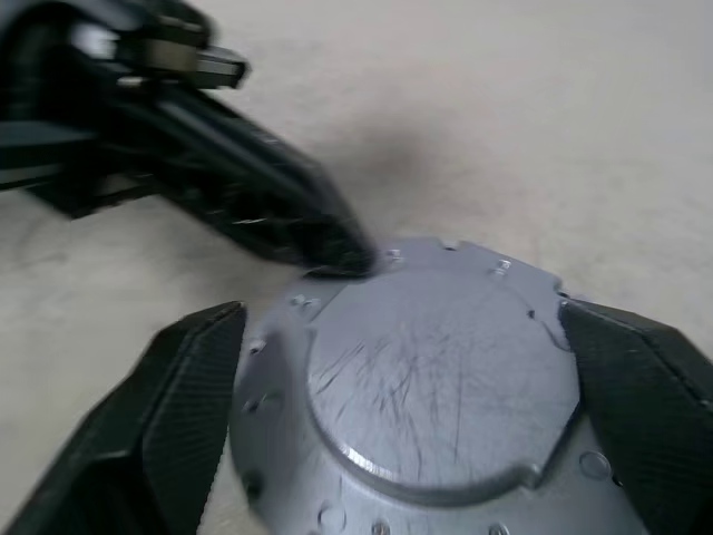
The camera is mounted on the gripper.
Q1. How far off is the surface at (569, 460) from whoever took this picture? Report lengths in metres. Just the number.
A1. 0.079

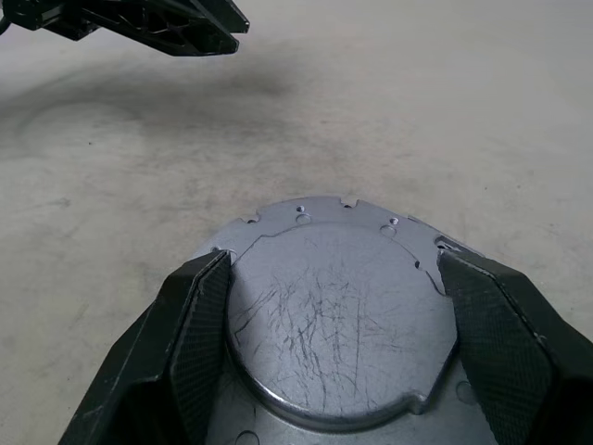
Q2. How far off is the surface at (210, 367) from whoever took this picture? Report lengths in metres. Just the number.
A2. 0.078

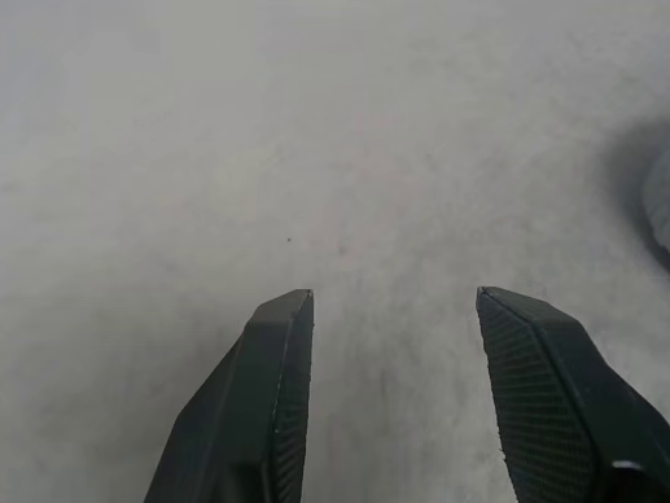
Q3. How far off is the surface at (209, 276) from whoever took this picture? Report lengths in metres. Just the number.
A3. 0.161

